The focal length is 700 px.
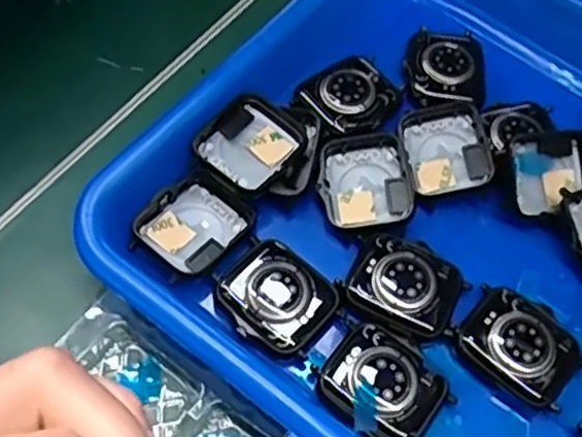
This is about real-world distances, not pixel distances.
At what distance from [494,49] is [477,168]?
0.075 metres

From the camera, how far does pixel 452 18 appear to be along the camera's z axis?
368 mm

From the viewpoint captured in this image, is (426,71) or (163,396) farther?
(426,71)

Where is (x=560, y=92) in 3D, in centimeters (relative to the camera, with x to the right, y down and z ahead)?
(12.8, -6.0, 32.9)

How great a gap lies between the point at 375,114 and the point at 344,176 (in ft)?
0.110

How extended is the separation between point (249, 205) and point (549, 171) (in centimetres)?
13.1

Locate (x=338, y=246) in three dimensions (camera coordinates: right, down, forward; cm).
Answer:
(2.0, 1.2, 29.0)

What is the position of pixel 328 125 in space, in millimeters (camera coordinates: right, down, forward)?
(16, -40, 300)

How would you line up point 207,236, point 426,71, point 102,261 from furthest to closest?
point 426,71 → point 207,236 → point 102,261

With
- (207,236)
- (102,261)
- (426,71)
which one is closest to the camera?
(102,261)

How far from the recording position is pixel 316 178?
0.291 meters

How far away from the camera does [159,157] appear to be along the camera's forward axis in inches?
10.99

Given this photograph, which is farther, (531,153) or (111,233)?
(531,153)

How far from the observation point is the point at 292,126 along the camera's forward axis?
303 mm

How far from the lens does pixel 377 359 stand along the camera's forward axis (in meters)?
0.253

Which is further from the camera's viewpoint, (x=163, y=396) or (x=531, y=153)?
(x=531, y=153)

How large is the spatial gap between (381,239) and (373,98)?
0.070 meters

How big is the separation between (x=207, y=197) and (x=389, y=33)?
14.0cm

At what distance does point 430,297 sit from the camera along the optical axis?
0.268m

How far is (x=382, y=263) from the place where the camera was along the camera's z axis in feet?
0.895

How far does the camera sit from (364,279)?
0.898 ft

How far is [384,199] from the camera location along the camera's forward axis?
0.965ft

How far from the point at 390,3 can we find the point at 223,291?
0.180m
